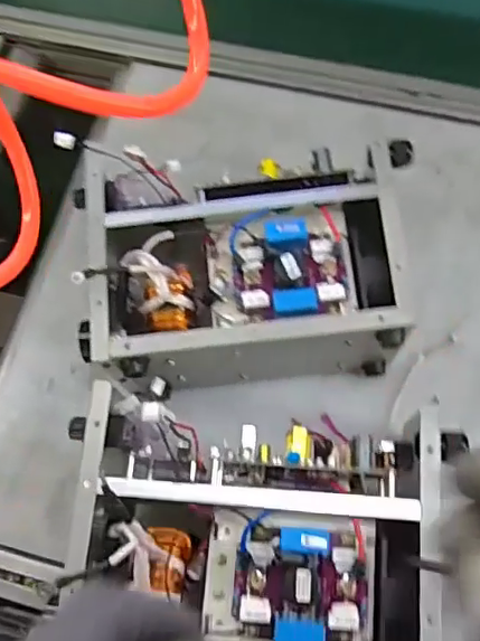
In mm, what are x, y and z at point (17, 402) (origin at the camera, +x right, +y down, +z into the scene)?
(-235, 86, 672)

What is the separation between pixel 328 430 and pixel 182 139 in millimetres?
379

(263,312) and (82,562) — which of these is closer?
(82,562)

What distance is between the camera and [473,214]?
0.694 meters

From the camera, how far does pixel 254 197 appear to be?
1.888 ft

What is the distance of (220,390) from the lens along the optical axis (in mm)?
656

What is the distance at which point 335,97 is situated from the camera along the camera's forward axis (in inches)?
30.35

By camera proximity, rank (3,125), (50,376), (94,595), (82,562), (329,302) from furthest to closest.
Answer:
(50,376), (329,302), (82,562), (94,595), (3,125)

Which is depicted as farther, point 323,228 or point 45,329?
point 45,329

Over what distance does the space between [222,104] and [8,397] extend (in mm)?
422

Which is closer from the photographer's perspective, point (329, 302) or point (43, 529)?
point (329, 302)

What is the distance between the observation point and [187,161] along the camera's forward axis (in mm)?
743

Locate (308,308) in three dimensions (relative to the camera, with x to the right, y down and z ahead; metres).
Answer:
(0.058, -0.010, 0.534)

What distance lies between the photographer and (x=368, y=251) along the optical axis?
1.874 feet

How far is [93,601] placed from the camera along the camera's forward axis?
1.148ft

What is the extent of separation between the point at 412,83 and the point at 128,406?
22.36 inches

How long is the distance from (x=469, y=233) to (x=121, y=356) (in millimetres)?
406

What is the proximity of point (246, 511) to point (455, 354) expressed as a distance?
1.011 feet

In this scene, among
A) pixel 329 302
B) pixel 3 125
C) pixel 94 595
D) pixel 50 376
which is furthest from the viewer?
pixel 50 376

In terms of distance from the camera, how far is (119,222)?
568 mm

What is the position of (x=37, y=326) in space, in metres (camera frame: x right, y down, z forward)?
(-0.222, 0.006, 0.700)

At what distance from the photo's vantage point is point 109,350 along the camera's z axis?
0.523 metres

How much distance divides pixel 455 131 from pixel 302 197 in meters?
0.272
